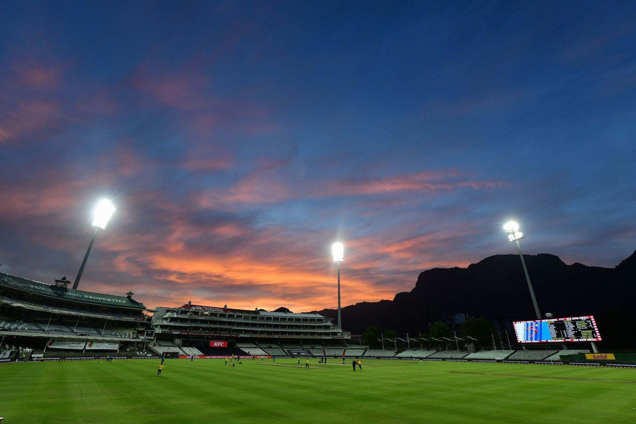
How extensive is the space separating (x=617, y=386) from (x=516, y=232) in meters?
59.6

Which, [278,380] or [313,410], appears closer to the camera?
[313,410]

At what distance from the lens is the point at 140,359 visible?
65062 mm

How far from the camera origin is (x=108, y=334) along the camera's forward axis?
77375 millimetres

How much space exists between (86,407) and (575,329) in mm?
76926

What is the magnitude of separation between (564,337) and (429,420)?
64765 mm

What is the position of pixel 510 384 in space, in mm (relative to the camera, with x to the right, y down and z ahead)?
(18238, 16325, 26578)

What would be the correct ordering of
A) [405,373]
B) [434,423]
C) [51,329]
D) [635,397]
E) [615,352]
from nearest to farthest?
[434,423]
[635,397]
[405,373]
[615,352]
[51,329]

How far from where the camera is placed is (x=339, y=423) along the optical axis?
12789 millimetres

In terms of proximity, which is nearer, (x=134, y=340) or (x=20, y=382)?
(x=20, y=382)

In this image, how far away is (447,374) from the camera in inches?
1471

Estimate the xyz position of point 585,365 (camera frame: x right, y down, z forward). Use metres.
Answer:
(48.00, 27.61, 50.38)

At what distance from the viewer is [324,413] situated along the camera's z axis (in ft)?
48.0

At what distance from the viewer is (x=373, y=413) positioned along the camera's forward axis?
14789 mm

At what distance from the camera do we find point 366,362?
68.1 metres

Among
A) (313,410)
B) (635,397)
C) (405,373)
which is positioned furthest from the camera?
(405,373)

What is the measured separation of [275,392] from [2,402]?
15.9m

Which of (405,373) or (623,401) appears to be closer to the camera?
(623,401)

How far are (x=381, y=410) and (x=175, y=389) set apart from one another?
16257mm

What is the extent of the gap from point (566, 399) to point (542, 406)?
4.11m

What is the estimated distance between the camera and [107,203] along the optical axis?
79188 millimetres

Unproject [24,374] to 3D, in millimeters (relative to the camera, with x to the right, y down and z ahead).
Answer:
(-31103, 17194, 29766)

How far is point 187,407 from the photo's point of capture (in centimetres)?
1575
